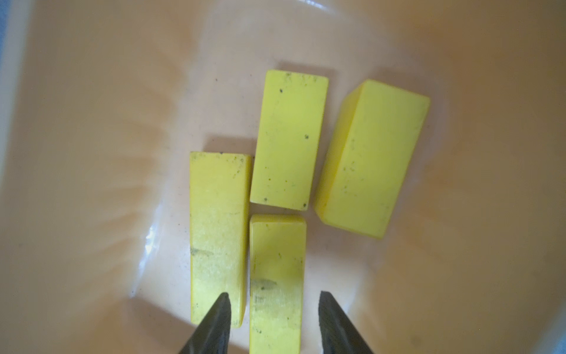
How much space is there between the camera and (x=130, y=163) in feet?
0.330

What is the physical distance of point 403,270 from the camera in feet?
0.342

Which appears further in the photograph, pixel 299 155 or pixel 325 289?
pixel 325 289

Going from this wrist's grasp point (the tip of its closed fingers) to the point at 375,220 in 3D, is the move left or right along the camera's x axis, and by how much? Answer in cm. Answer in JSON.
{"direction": "right", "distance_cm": 4.4}

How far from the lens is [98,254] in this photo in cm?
10.0

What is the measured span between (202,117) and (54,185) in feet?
0.224

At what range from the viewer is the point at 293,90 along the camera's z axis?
0.090 m

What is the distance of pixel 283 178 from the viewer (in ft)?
0.315

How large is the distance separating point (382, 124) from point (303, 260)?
7.0 cm

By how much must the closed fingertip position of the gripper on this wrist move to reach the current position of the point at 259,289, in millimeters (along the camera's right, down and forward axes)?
(-9, 1, 9)

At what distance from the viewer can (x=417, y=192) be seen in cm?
11.0

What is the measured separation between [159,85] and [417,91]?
0.440 ft

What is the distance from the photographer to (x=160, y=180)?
120 mm

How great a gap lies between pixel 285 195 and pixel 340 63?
72 mm

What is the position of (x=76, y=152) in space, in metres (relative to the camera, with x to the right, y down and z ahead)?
(-0.076, -0.011, 0.075)

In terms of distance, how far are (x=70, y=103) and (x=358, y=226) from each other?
119 millimetres

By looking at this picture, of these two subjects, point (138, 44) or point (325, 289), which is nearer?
point (138, 44)

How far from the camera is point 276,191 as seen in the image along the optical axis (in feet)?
0.318

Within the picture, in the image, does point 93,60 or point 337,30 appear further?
point 337,30

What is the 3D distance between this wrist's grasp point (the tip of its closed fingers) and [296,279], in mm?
13

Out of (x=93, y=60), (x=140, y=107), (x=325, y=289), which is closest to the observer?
(x=93, y=60)

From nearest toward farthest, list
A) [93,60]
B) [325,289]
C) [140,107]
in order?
1. [93,60]
2. [140,107]
3. [325,289]

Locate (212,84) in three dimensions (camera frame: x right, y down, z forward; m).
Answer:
(-0.036, -0.053, 0.113)

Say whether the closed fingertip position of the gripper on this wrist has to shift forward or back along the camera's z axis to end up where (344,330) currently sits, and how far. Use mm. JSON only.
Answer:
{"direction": "back", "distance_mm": 27}

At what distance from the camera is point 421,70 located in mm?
104

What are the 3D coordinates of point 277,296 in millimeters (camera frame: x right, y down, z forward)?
(1, 55, 104)

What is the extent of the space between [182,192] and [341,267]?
10.7cm
